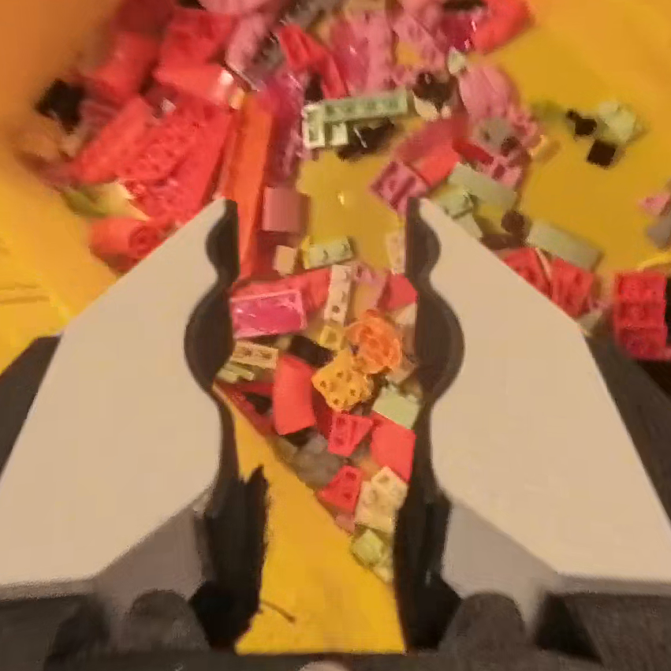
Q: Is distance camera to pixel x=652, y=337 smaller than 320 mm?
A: Yes.
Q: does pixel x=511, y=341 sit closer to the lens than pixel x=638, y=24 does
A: Yes.
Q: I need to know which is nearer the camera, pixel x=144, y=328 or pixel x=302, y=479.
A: pixel x=144, y=328
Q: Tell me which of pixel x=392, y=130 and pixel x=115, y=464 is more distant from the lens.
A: pixel x=392, y=130
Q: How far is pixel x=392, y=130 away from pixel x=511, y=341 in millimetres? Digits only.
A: 160
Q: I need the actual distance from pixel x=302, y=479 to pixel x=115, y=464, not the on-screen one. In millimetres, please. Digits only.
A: 186
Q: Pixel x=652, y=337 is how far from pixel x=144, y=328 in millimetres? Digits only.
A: 183
